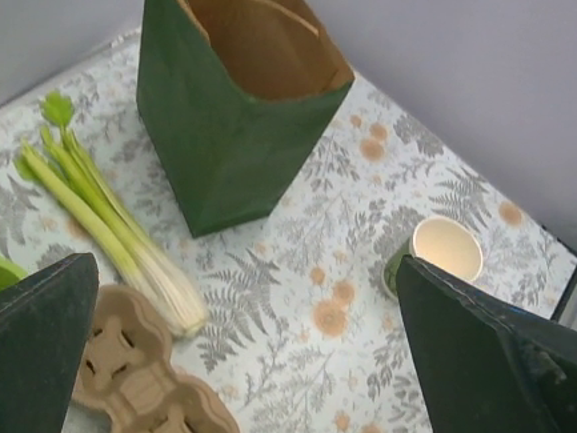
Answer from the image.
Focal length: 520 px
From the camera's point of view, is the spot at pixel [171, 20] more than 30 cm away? Yes.
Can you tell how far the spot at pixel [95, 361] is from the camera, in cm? 50.8 cm.
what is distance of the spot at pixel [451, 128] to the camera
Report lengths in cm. 87.6 cm.
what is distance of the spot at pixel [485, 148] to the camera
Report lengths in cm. 86.2 cm.
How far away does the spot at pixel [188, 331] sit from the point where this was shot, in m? 0.546 m.
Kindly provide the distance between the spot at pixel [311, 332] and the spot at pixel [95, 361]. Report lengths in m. 0.251 m.
